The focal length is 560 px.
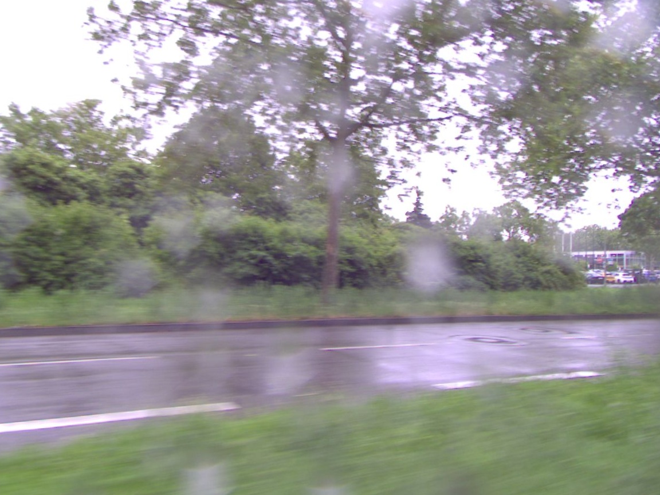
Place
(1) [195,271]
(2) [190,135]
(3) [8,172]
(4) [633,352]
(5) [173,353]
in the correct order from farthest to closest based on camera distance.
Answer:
1. (3) [8,172]
2. (1) [195,271]
3. (2) [190,135]
4. (5) [173,353]
5. (4) [633,352]

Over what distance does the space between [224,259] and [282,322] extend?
1099 centimetres

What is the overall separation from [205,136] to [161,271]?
30.7ft

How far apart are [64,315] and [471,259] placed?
2407 cm

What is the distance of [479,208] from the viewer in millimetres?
72746

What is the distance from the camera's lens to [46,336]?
1043 cm

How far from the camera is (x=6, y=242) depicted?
17.3m

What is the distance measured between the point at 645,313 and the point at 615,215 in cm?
4007

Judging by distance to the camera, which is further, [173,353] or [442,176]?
[442,176]

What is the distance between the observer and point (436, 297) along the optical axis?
16185 millimetres

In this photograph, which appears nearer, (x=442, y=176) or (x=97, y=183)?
(x=442, y=176)

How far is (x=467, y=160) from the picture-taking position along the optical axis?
62.0ft

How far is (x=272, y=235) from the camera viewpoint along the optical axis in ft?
79.8

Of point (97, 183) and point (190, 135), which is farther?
point (97, 183)

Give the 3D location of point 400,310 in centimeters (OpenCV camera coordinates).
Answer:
(181, 160, 1516)

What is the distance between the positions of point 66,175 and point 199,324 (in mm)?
18150

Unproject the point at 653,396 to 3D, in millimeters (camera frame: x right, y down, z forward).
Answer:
(3088, 1382, 5813)

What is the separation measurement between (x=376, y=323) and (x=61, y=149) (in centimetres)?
2510

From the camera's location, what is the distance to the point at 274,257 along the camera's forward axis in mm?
23346

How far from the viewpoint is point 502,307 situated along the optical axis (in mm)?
17073

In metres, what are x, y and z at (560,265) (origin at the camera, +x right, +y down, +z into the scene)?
(14.89, 1.19, 38.95)

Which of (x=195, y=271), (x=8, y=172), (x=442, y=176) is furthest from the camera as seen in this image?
(x=8, y=172)

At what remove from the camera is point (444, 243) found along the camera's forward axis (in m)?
31.4
